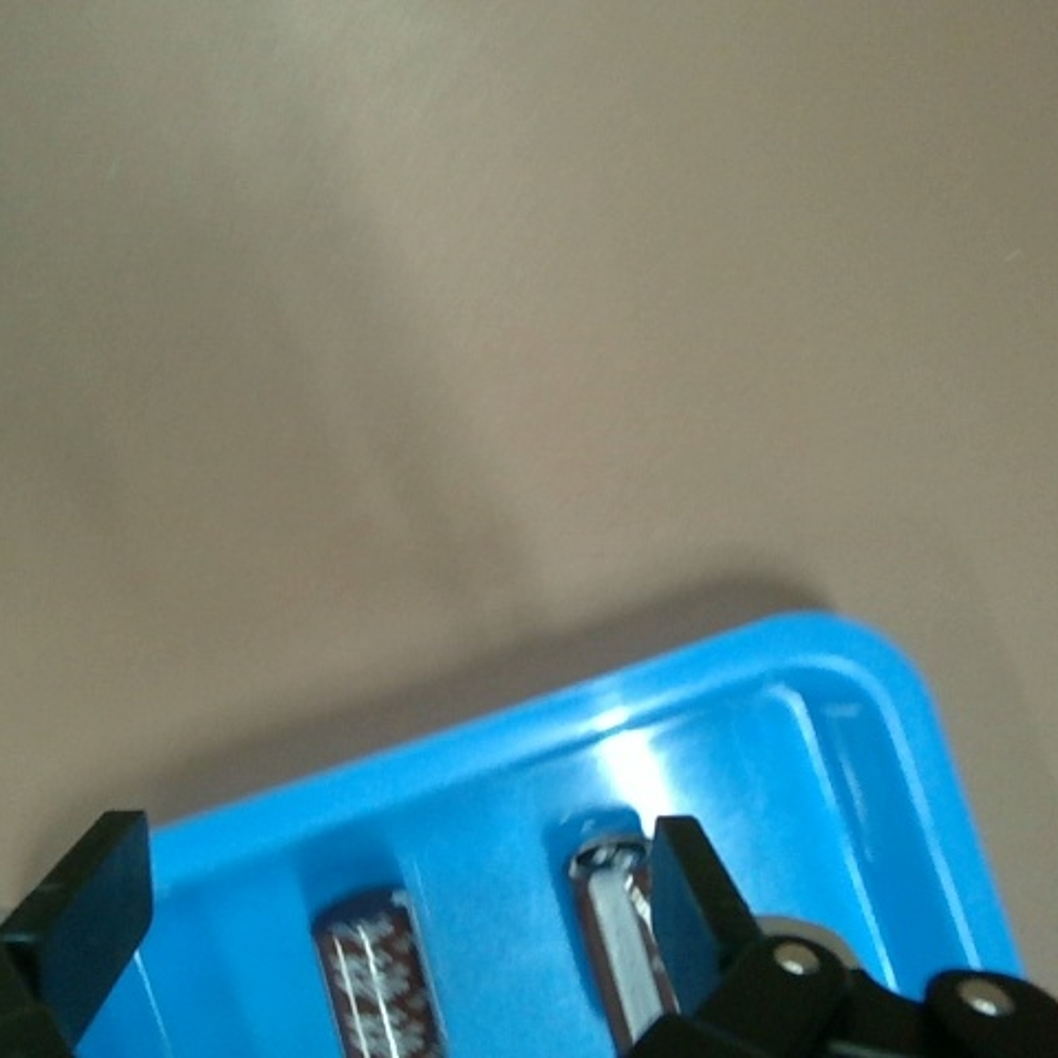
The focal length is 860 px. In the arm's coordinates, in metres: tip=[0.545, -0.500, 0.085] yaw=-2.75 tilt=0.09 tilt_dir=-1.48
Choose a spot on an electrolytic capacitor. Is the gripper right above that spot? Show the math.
Electrolytic capacitor: pixel (366, 942)
Spot straight below the gripper: (409, 775)
Gap right in the picture ≈ -0.013 m
Gap up in the picture ≈ -0.051 m
Picture right, in the arm's axes = (cos(yaw), sin(yaw)) = (cos(-2.75), sin(-2.75)) = (-0.924, -0.382)
Picture up, in the arm's axes = (-sin(yaw), cos(yaw)) = (0.382, -0.924)
Move = gap right · picture right + gap up · picture up = -0.013 · (-0.924, -0.382) + (-0.051) · (0.382, -0.924) = (-0.007, 0.052) m
Goal = tip + move = (0.545, -0.500) + (-0.007, 0.052) = (0.538, -0.448) m
Length of the move = √((-0.007)² + 0.052²) = 0.052 m
Lined up (within 0.02 m)? 0.052 ≥ 0.02, so no
